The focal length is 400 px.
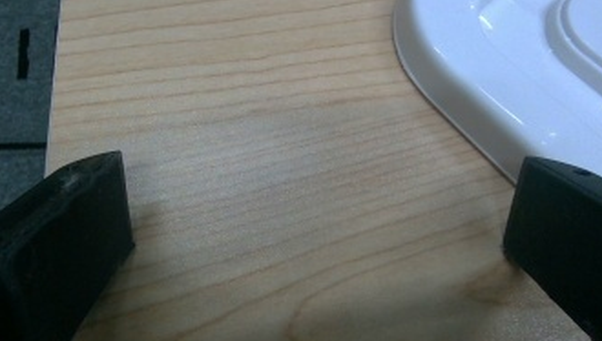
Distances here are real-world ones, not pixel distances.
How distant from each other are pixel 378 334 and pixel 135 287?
5.8cm

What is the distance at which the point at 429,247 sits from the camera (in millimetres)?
102

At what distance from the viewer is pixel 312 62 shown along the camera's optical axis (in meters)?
0.122

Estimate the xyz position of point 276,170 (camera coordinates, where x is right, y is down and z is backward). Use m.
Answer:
(-0.007, 0.000, -0.107)

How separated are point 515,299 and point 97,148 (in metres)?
0.114

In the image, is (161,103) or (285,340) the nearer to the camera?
(285,340)

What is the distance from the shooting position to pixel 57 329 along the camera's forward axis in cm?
6.0

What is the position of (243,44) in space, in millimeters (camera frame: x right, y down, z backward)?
(-18, -40, -123)

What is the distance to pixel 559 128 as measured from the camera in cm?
10.3

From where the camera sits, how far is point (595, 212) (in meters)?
0.069

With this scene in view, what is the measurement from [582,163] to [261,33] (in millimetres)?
93

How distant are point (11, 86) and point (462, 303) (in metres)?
1.008

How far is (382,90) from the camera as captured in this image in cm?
11.9

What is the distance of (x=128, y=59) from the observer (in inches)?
4.68

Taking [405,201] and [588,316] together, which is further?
[405,201]

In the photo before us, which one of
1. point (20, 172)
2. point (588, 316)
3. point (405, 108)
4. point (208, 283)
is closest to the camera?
point (588, 316)

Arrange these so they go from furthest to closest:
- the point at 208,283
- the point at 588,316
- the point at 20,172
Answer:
the point at 20,172, the point at 208,283, the point at 588,316

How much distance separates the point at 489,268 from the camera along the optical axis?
100 millimetres

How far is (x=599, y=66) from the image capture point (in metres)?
0.114

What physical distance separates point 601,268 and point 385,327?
0.044 metres

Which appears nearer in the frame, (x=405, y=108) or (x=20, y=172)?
(x=405, y=108)

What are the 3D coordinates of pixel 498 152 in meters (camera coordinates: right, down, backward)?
(0.052, -0.005, -0.107)

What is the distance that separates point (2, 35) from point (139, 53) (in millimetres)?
1028
